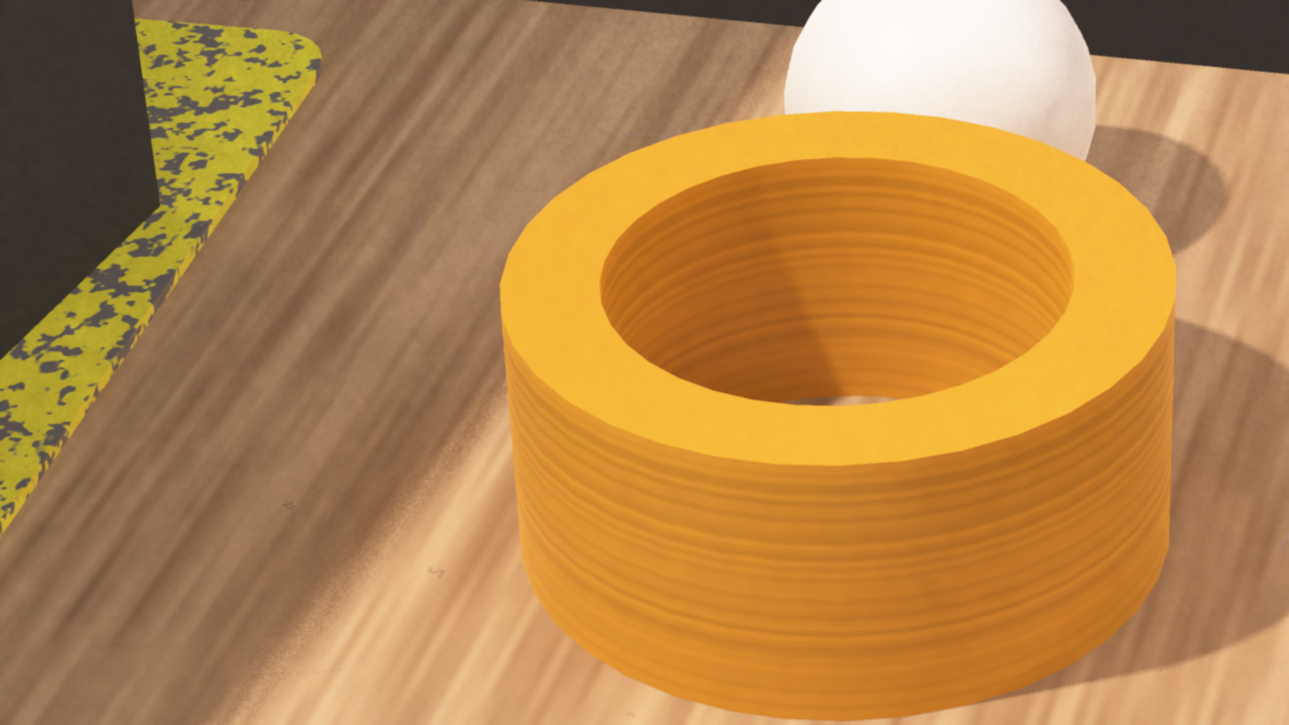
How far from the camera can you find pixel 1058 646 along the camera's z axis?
0.607 m

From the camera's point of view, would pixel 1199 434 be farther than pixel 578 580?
Yes

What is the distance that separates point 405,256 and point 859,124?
0.348 feet

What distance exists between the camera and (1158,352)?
0.603 metres

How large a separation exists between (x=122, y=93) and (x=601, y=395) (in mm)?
165

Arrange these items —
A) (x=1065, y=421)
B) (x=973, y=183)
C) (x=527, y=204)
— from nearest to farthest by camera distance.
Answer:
(x=1065, y=421)
(x=973, y=183)
(x=527, y=204)

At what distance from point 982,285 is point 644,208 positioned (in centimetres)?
6.0

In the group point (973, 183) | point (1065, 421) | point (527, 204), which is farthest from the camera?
point (527, 204)

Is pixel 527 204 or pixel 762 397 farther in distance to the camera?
pixel 527 204

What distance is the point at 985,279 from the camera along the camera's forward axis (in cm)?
65.4

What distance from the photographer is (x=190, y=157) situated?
758mm

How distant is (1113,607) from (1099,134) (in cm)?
16.1

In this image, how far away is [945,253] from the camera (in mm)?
657

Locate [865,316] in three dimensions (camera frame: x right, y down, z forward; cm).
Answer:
(3.8, -0.8, 67.0)

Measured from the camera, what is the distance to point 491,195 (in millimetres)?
744

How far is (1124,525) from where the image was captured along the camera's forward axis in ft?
1.997

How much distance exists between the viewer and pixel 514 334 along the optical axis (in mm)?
612

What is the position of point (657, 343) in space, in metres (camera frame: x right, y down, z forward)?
(0.002, -0.003, 0.656)

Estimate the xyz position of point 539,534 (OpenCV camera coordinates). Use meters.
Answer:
(-0.017, 0.028, 0.623)

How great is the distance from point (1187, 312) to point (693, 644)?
0.141 m

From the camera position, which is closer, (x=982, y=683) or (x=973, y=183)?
(x=982, y=683)

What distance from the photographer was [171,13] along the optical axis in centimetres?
81.6

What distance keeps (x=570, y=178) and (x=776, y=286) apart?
0.307ft
